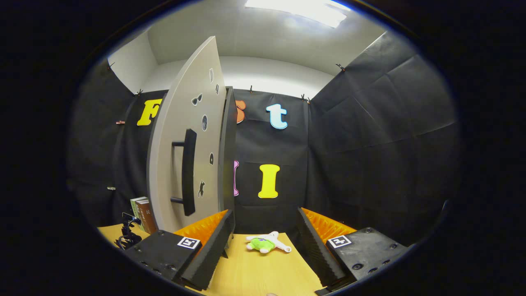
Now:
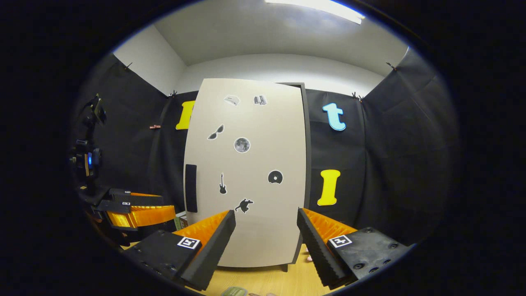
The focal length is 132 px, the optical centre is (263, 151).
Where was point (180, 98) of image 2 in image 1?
[144, 96]
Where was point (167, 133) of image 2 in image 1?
[129, 129]
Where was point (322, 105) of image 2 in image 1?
[267, 106]
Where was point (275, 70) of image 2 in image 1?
[233, 73]
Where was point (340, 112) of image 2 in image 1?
[284, 112]
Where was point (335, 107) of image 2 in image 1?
[279, 108]
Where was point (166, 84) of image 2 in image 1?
[135, 83]
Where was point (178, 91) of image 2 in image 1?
[144, 90]
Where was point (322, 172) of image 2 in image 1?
[261, 167]
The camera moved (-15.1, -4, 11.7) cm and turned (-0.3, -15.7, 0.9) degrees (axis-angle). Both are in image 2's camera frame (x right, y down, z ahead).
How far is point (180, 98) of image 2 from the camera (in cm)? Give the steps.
Same point in image 1: (144, 96)
Lens distortion: too large to triangulate
Depth ≈ 101.0 cm
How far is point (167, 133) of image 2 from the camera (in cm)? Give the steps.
Same point in image 1: (129, 129)
Lens distortion: too large to triangulate
Depth ≈ 89.7 cm
